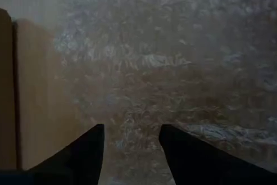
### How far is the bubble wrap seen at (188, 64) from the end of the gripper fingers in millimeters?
50 millimeters

